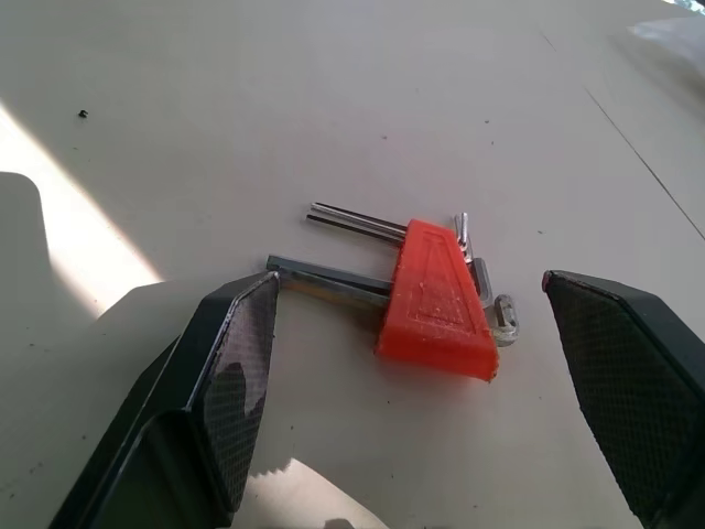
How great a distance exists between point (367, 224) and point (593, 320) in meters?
0.069

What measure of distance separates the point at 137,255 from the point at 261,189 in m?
0.040

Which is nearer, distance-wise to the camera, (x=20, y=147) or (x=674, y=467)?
(x=674, y=467)

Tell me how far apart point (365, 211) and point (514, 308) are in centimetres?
5.3

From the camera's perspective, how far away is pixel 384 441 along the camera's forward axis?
0.308 ft

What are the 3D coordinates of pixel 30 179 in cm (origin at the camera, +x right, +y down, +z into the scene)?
(-8.5, -2.3, 11.5)

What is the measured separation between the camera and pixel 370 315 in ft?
0.374

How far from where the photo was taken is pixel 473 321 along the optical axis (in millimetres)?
107

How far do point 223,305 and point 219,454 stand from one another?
0.077ft

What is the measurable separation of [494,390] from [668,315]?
0.155ft

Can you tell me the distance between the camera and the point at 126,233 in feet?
0.371

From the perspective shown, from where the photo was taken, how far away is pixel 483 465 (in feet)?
0.313

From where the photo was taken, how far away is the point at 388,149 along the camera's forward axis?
0.161 metres

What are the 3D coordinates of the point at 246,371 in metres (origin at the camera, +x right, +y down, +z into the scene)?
(-0.017, 0.018, 0.074)

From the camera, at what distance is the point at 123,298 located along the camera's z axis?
10.3cm

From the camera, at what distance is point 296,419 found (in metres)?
0.092

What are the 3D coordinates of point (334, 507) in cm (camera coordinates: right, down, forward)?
(-0.3, 4.7, 8.4)

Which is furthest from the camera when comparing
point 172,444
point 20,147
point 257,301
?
point 20,147

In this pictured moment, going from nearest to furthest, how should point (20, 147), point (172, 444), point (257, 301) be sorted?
point (172, 444) < point (257, 301) < point (20, 147)

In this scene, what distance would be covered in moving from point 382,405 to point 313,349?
2.0 cm

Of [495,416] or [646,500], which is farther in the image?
[495,416]

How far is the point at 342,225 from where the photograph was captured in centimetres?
13.0

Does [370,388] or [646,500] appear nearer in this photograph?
[646,500]
